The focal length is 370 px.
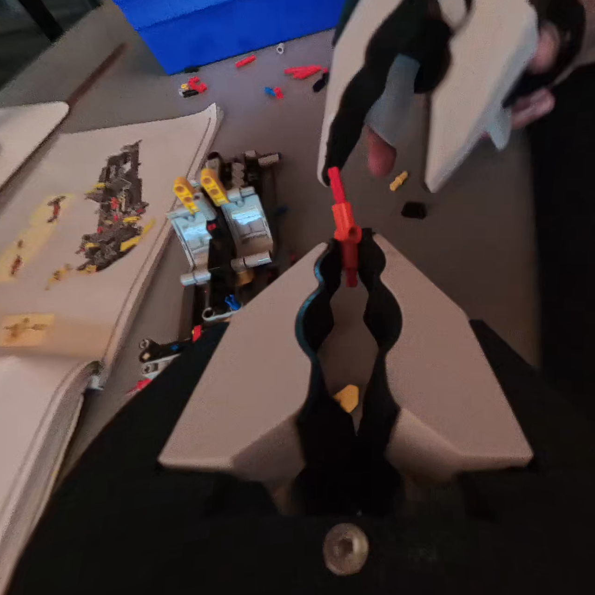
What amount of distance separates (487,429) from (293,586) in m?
0.042

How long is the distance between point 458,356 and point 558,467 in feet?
0.094

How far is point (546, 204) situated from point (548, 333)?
0.080 m

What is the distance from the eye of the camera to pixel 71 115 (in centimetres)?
47.2

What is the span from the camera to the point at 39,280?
1.027 feet

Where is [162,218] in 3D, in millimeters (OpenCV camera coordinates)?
(-101, -63, 311)

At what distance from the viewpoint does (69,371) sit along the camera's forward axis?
0.770 feet

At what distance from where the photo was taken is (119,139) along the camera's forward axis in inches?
15.90

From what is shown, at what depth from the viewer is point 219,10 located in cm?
39.4

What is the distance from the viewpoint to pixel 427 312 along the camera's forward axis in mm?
95

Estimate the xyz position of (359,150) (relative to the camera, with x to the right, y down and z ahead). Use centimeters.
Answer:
(5.2, -11.6, 28.7)

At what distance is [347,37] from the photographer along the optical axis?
0.522ft

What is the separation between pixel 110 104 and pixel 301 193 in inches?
12.27

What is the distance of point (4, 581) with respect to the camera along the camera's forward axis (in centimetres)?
20.0

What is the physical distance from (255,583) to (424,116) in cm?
31.0

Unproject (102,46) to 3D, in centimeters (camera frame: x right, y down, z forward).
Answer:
(-26.7, -35.8, 57.0)

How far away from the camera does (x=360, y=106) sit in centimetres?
15.4

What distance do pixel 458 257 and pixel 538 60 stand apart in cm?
10.2
